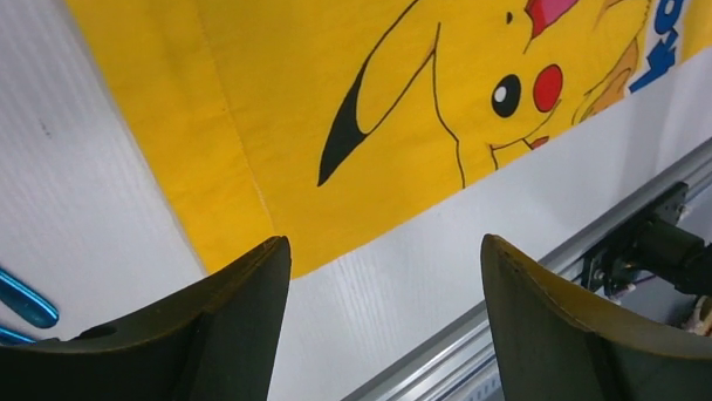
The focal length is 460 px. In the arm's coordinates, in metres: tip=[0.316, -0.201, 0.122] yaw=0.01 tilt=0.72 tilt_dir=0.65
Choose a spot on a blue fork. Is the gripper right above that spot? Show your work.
Blue fork: pixel (19, 297)
Going straight down, the gripper lands at: (261, 146)
Offset right in the image: about -0.114 m
Offset up in the image: about -0.043 m
Image right, in the arm's axes = (cos(yaw), sin(yaw)) = (cos(0.01), sin(0.01)) = (1.000, 0.010)
Image up, in the arm's axes = (-sin(yaw), cos(yaw)) = (-0.010, 1.000)
Move = offset right * image right + offset up * image up = -0.114 * (1.000, 0.010) + (-0.043) * (-0.010, 1.000) = (-0.114, -0.044) m
New position = tip + move = (0.316, -0.201) + (-0.114, -0.044) = (0.202, -0.245) m
Length of the move = sqrt((-0.114)^2 + (-0.044)^2) = 0.122 m
Lined up (within 0.02 m)? 0.122 >= 0.02, so no
